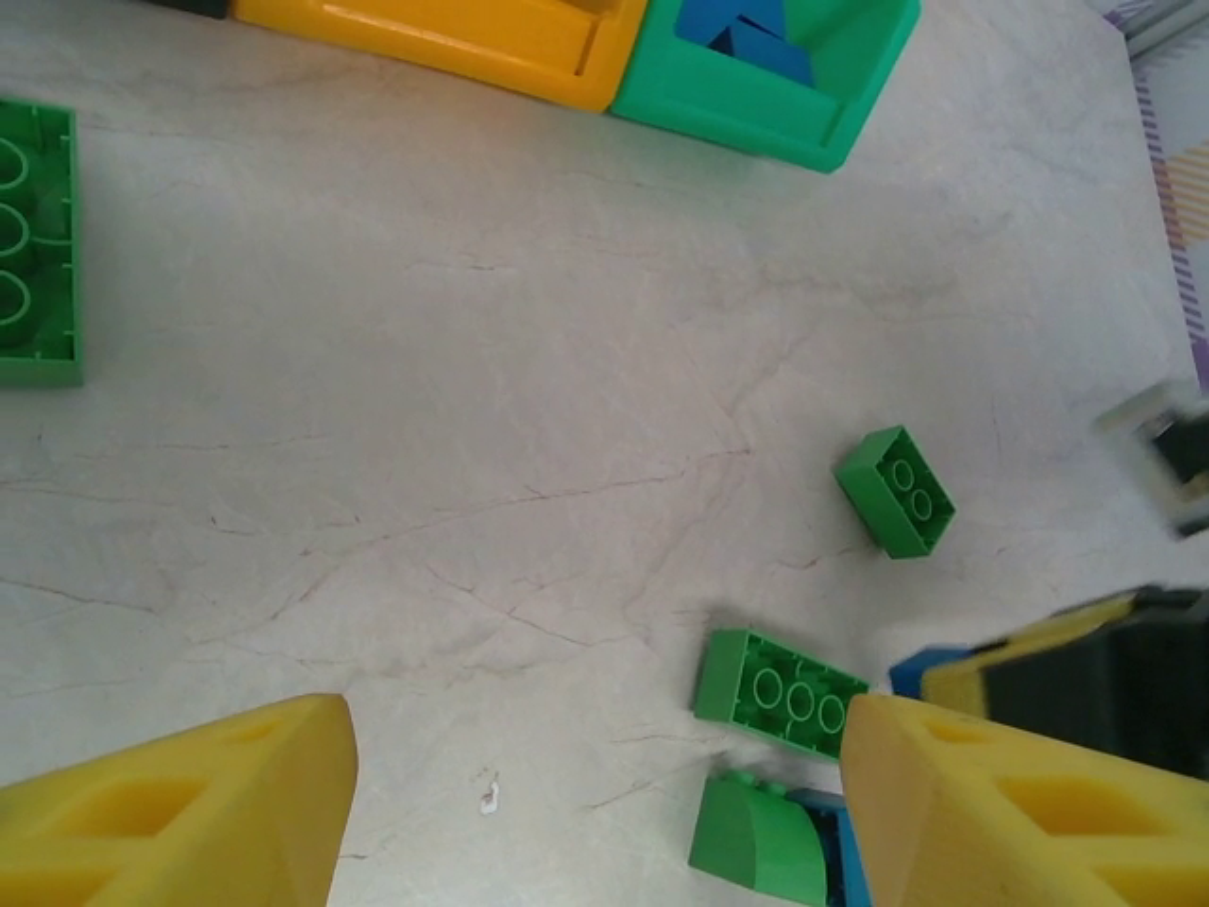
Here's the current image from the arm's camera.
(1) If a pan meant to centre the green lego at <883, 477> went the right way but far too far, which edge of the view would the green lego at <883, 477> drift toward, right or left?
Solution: left
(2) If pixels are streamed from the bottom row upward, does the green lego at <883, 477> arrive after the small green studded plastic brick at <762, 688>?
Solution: yes
